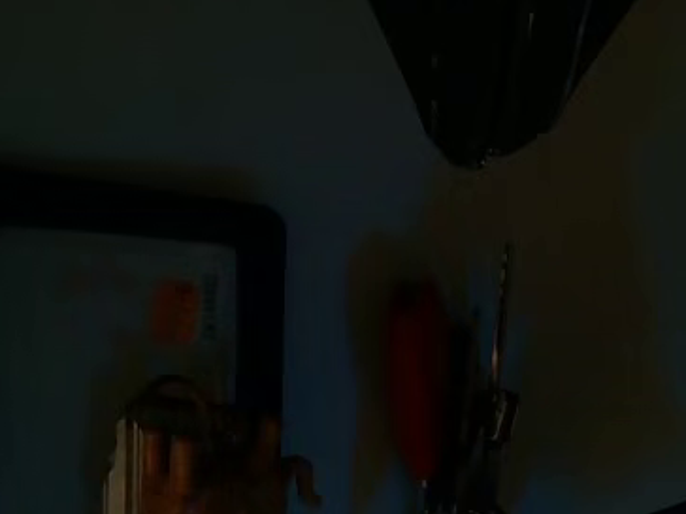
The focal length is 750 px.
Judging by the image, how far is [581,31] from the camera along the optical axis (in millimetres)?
76

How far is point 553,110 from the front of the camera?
88mm

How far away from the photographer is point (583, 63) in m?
0.081

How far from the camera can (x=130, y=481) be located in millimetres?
144

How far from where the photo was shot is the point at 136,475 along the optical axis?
144 millimetres
